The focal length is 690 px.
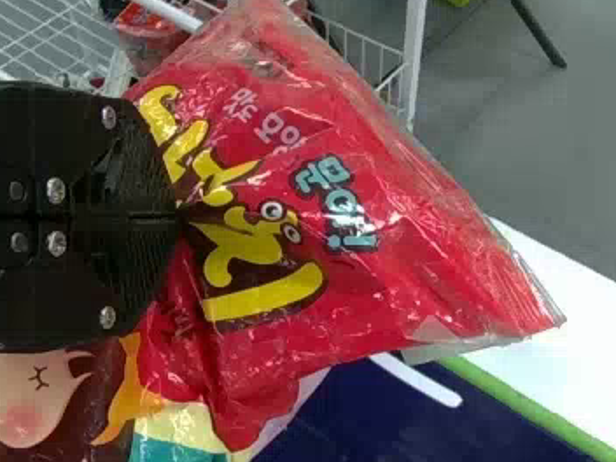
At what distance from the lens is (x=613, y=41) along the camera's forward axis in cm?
156.6

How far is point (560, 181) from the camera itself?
4.332ft

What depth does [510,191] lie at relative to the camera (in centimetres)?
130.9

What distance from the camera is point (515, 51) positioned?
1.55 m

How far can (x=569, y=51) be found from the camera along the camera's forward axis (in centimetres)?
154.6

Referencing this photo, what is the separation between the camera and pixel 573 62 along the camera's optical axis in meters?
1.52

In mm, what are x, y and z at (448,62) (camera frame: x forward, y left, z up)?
(1528, -319, 384)

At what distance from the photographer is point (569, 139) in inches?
54.60

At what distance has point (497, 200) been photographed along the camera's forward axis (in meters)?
1.30

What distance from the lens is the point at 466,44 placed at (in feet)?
5.13

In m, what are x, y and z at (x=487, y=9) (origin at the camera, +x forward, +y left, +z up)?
(1.637, -0.439, 0.546)

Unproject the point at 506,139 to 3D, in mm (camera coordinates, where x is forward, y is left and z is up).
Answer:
(1391, -413, 192)
